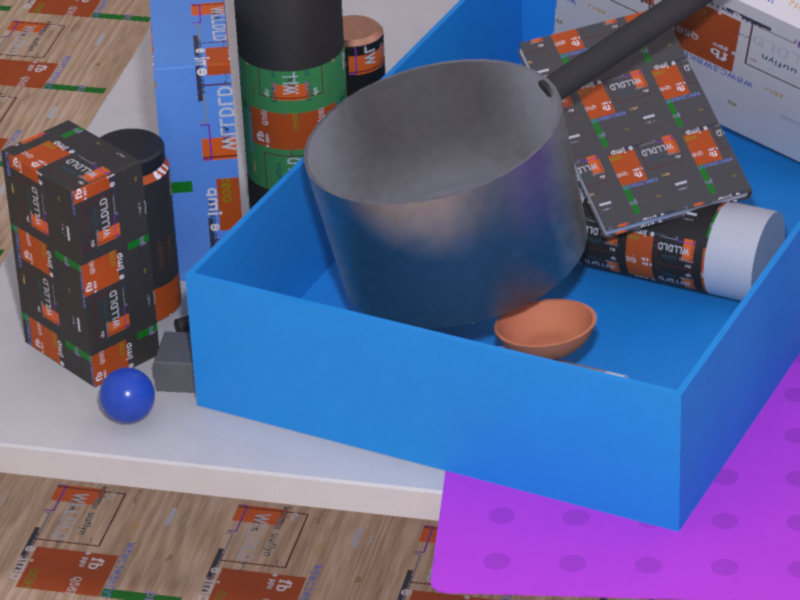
Operator: camera to the block located at <174, 364> distance pls
Use m. No need to be exact. Number only.
Robot: 2.4
Operator: Report the depth value at the ball located at <127, 395>. Use m. No need to be exact. Number only.
Robot: 2.3
Operator: Depth of the pot located at <451, 151> from the viewer (m)? No need to be exact. Number only.
Robot: 2.4
Operator: Depth estimate for the bowl located at <547, 327>, please. Use m. No need to be exact. Number only.
Robot: 2.3
